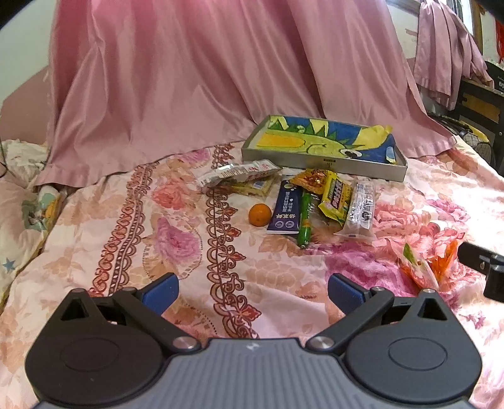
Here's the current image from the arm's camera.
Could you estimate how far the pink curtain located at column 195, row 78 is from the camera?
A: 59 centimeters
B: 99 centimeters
A

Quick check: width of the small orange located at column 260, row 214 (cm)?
4 centimeters.

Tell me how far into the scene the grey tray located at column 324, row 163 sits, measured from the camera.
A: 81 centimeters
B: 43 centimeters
B

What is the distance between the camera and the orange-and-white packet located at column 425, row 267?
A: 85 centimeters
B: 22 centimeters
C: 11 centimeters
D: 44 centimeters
B

